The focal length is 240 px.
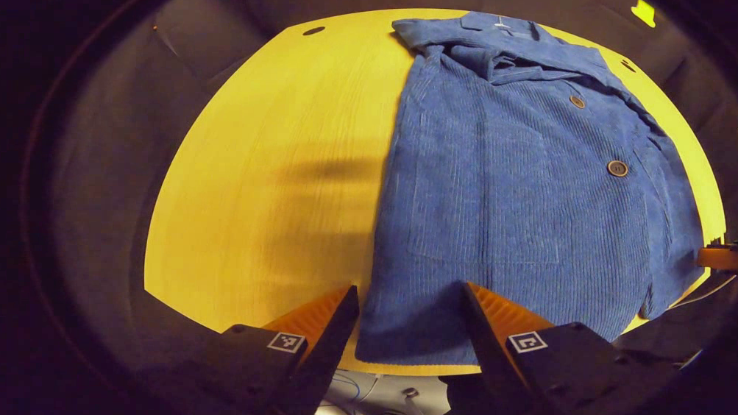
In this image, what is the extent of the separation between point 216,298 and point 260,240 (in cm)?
9.1

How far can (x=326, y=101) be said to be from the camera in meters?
0.250

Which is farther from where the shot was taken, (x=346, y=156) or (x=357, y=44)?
(x=357, y=44)

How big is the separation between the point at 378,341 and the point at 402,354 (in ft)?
0.067

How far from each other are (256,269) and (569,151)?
12.32 inches

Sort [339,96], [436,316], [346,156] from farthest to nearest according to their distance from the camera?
[339,96] > [346,156] > [436,316]

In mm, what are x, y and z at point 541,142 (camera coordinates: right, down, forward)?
(158, -71, 169)

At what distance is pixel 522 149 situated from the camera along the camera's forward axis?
0.171m

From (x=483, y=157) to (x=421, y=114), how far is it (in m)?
0.076

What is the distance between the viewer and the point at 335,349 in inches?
4.06

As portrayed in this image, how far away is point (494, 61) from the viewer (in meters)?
0.192

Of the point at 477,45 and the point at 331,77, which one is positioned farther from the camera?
the point at 331,77

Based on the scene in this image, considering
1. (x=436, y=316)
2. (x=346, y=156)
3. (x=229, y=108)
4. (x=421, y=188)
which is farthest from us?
(x=229, y=108)

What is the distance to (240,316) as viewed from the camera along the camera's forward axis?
0.565 feet

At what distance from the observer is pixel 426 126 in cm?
20.0

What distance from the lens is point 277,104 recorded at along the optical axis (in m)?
0.276

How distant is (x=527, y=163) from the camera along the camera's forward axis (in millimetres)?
166

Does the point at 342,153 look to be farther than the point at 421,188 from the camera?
Yes

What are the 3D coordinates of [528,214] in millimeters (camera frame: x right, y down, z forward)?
(122, 6, 151)

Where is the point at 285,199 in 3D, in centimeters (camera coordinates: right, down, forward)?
(-7.6, -0.9, 20.5)

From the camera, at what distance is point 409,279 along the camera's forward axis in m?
0.151

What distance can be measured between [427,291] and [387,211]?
71 mm

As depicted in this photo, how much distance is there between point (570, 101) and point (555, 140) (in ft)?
0.279
